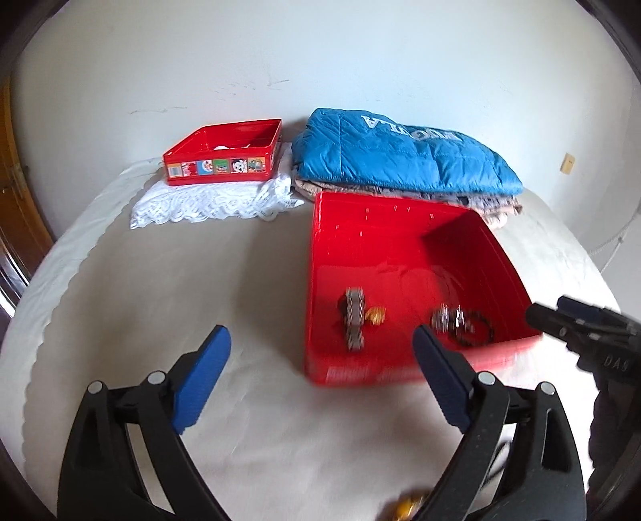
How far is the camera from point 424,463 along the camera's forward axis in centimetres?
15.2

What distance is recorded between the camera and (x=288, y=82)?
0.490 metres

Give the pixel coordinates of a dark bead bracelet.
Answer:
[478, 333]

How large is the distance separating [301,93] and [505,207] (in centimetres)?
55.3

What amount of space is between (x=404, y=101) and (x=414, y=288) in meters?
0.521

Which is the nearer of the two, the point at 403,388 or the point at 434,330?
the point at 403,388

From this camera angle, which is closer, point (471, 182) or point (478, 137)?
point (471, 182)

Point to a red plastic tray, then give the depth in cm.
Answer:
(404, 225), 35.5 cm

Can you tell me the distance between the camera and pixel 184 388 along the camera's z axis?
66 millimetres

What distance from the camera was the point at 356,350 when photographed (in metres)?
0.235

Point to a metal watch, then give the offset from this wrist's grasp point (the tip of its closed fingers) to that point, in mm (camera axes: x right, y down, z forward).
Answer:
(354, 319), offset (33, 20, 111)

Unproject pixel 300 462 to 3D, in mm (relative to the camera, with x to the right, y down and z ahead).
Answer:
(-18, 165, 155)

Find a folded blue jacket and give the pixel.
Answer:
(400, 156)

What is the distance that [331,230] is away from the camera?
0.359 metres

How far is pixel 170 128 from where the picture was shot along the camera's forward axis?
535 millimetres

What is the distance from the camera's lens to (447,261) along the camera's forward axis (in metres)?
0.335

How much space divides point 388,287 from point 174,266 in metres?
0.288

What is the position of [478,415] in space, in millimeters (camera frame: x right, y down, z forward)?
(47, 45, 52)

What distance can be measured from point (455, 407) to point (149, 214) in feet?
1.560

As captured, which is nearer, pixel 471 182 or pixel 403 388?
pixel 403 388

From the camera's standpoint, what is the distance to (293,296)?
0.913 feet

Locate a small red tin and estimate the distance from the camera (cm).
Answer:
(224,154), 38.9 cm
